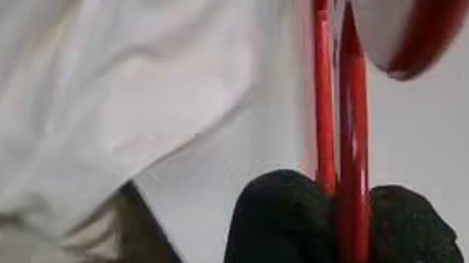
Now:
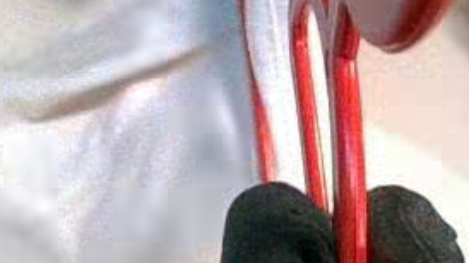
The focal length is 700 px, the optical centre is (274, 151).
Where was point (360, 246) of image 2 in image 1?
on the gripper
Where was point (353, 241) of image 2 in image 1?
on the gripper
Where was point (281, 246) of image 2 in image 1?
on the gripper
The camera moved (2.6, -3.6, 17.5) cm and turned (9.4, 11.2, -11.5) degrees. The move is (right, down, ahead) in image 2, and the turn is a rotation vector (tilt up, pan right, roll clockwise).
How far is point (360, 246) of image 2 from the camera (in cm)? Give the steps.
In image 1: it moves with the camera, so can't triangulate
Depth by eye ≈ 7.8 cm
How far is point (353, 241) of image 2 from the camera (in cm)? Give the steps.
In image 1: it moves with the camera, so can't triangulate
Depth by eye ≈ 7.8 cm
